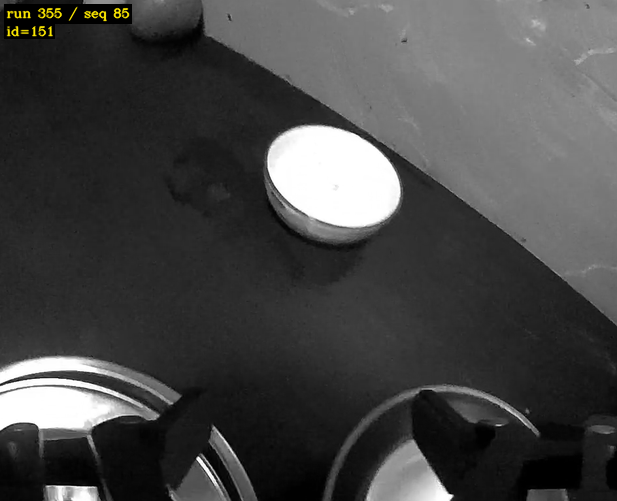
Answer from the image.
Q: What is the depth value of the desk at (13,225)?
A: approximately 25.8 centimetres
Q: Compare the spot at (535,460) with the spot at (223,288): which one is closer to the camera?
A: the spot at (535,460)
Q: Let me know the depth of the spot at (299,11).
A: approximately 36.7 centimetres
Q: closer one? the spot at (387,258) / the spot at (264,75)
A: the spot at (387,258)
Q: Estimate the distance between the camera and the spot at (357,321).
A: approximately 28.3 centimetres
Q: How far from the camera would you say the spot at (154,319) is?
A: approximately 25.0 centimetres
